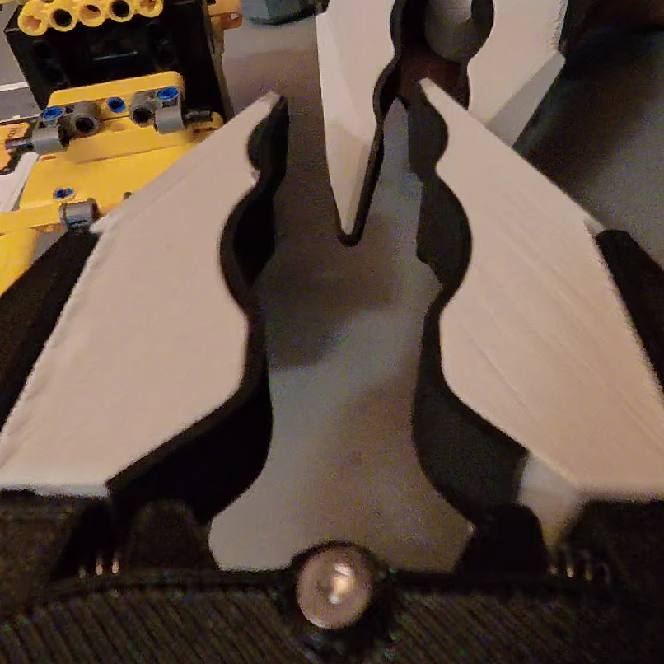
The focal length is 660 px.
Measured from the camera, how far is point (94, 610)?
5.8 cm

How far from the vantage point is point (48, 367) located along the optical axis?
3.08 inches

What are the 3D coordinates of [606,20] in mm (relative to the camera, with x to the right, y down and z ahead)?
(139, -159, 303)

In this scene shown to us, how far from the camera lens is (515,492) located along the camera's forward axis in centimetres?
7.2

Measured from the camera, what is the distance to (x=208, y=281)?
8.7cm

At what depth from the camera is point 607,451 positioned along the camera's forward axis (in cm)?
7.1

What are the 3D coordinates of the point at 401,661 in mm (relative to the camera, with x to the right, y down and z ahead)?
(5, 22, 55)

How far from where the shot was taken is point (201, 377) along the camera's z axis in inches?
3.04

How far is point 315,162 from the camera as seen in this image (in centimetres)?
28.8

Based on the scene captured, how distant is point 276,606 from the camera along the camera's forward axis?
58 millimetres

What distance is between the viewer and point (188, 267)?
0.293ft

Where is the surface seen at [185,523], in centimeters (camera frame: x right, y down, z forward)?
(-1.3, 1.5, 6.6)
